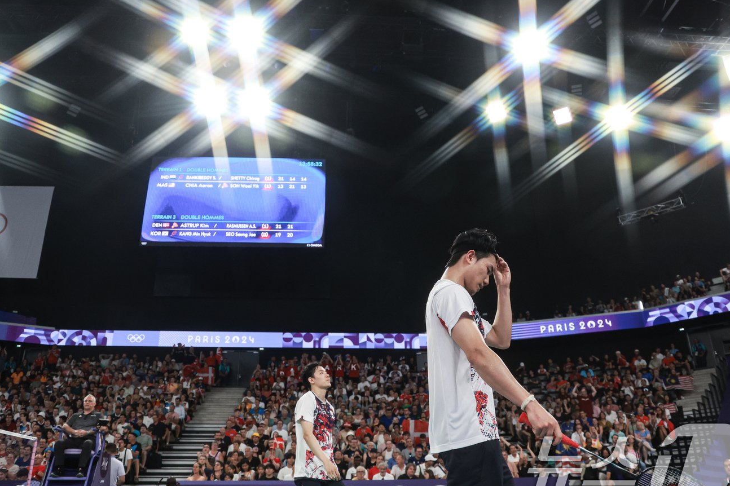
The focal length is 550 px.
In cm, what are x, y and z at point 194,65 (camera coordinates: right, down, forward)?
(-512, -535, 1665)

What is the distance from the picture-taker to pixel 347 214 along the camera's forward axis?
74.3ft

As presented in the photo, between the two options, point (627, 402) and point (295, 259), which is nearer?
point (627, 402)

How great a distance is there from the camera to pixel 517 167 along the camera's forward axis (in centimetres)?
2208

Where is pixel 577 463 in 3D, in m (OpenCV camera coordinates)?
(4.16, 4.31, 10.85)

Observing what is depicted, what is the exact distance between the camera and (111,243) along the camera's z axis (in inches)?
866

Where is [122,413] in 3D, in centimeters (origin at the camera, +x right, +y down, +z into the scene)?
(-641, 452, 1450)

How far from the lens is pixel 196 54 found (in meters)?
16.1

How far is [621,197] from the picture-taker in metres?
22.0

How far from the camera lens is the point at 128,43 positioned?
15684mm

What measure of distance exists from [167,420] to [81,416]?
783cm

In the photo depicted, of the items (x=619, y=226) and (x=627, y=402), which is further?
(x=619, y=226)

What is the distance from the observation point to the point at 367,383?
18.2 m

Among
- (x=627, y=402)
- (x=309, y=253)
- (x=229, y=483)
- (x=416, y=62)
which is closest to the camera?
(x=229, y=483)

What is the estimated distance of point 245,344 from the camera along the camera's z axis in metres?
19.8

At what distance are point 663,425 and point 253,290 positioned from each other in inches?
543

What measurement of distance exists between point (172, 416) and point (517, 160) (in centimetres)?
1543

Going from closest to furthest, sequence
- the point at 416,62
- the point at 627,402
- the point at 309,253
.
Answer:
1. the point at 627,402
2. the point at 416,62
3. the point at 309,253

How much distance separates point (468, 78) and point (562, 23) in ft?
12.3

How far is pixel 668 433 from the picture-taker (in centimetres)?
1280

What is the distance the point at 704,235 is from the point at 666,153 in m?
3.41

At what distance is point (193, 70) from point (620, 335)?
688 inches

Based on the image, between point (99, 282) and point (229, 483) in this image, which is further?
point (99, 282)
